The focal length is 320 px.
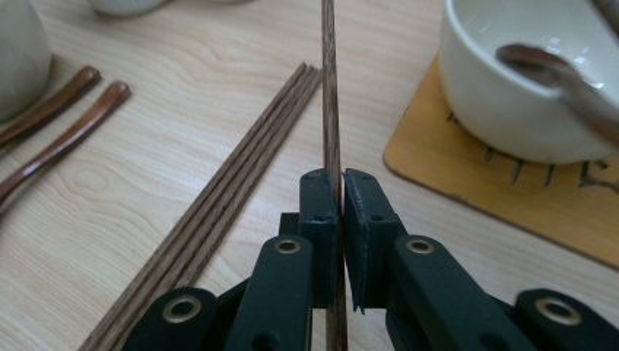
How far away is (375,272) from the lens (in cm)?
7.7

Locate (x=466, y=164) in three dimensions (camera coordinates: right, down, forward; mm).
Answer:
(87, -6, 174)

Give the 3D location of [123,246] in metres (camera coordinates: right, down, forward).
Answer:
(-0.099, 0.038, 0.169)

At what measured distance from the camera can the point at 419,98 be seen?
7.88 inches

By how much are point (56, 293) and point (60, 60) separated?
190 mm

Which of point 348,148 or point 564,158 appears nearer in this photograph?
point 564,158

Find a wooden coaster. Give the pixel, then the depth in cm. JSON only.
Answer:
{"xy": [511, 198], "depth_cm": 16.3}

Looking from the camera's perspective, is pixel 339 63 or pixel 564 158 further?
pixel 339 63

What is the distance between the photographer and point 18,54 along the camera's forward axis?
0.199 meters

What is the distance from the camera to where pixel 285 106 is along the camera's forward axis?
0.206m

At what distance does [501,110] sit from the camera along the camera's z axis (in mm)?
131

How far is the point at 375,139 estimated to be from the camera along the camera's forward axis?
0.625ft

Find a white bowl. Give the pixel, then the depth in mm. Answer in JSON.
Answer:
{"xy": [511, 95], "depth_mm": 121}

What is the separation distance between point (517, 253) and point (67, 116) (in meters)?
0.288

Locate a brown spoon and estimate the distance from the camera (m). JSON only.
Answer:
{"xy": [555, 69], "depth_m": 0.132}

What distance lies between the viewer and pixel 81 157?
201mm

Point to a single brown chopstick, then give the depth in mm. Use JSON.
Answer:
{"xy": [329, 88], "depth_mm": 116}

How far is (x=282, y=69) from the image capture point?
226 mm

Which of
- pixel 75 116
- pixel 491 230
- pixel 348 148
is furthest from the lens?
pixel 75 116

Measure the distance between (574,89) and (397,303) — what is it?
0.100 m
